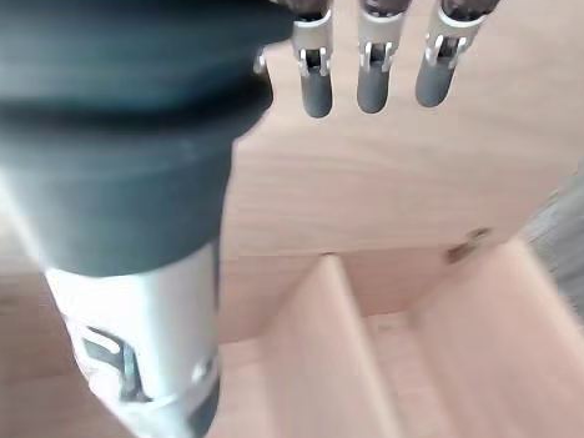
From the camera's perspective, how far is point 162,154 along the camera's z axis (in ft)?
0.222

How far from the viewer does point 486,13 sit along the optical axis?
12.2 cm

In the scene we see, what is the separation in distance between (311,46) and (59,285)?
115mm

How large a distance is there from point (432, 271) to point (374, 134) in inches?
12.95

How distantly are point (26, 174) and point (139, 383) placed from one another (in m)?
0.076

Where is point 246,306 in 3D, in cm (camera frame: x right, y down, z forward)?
(-6.2, 12.0, 54.2)

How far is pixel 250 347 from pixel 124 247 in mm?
593

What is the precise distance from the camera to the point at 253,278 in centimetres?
49.5

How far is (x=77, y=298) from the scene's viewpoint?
0.095 metres

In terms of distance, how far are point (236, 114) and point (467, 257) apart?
2.092 feet

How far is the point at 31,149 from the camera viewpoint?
6.2cm

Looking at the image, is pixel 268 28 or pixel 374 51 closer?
pixel 268 28

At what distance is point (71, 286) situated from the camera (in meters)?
0.092

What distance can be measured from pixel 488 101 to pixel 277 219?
0.249 metres

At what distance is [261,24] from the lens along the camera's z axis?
0.062m

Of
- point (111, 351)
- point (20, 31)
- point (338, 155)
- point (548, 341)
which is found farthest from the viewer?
point (548, 341)

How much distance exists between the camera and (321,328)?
499 millimetres

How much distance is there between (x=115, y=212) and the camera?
0.251 ft

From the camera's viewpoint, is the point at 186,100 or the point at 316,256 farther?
the point at 316,256

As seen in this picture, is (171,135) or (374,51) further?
(374,51)

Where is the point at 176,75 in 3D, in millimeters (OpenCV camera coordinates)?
(-17, -21, 59)

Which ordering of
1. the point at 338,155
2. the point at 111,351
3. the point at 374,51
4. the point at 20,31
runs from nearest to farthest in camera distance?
the point at 20,31 → the point at 111,351 → the point at 374,51 → the point at 338,155

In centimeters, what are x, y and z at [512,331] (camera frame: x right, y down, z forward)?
(32.4, 16.5, 57.8)
